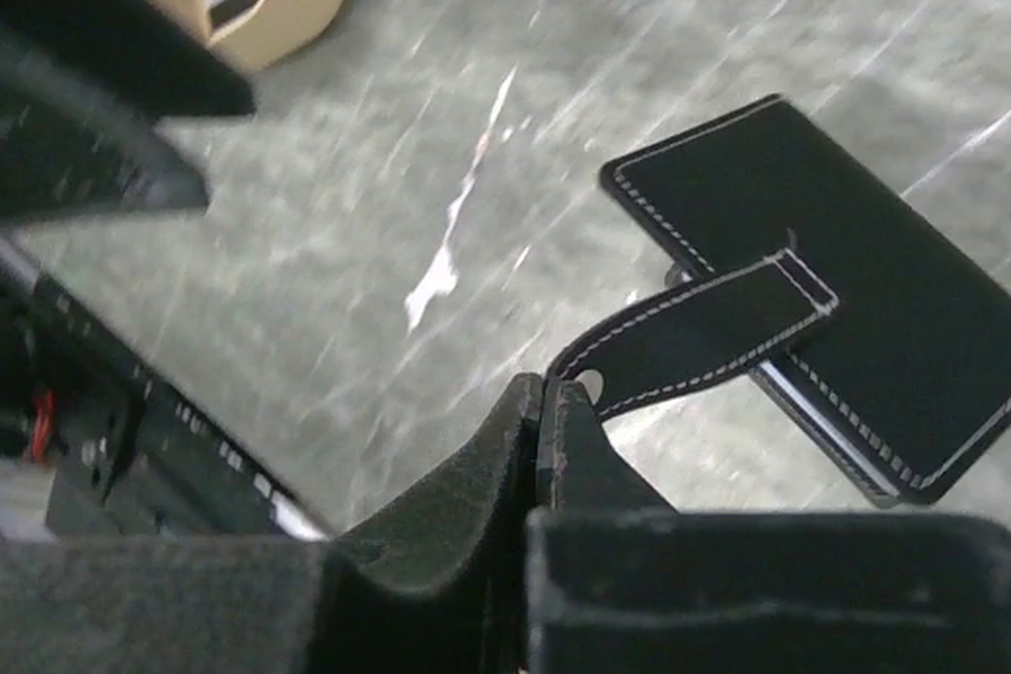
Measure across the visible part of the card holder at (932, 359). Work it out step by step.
True size ≈ 10.2 cm
Edge pixels: (673, 136), (991, 444)
Size in the image = sqrt((991 - 673)^2 + (444 - 136)^2) = 443 px
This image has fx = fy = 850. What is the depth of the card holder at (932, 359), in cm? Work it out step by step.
Depth = focal length * true size / size in the image = 850 * 10.2 / 443 = 19.6 cm
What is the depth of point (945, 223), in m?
0.253
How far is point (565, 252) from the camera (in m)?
0.316
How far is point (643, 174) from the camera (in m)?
0.203
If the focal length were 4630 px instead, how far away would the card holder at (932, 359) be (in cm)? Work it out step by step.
Depth = focal length * true size / size in the image = 4630 * 10.2 / 443 = 106.6 cm
